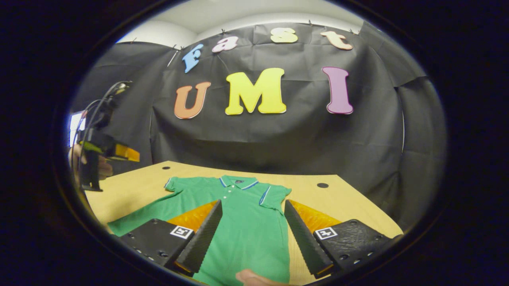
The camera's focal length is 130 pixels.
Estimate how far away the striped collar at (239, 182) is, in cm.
55.9
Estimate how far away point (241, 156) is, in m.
0.721
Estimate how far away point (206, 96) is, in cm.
73.5
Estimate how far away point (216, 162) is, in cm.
76.5
